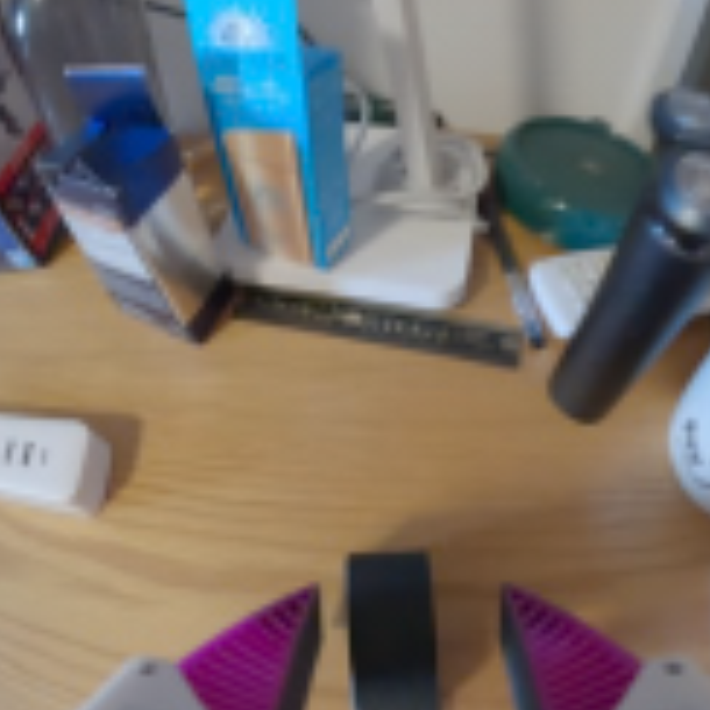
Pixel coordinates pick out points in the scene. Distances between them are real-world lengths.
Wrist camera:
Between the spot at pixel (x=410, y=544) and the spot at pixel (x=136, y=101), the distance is 0.222 m.
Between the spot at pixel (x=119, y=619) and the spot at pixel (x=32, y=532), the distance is 0.073 m.
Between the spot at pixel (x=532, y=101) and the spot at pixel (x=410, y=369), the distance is 0.256 m.
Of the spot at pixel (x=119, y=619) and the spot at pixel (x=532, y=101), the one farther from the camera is the spot at pixel (x=532, y=101).
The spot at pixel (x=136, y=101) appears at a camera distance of 0.177 m.
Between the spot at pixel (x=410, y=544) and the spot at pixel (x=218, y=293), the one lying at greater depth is the spot at pixel (x=218, y=293).
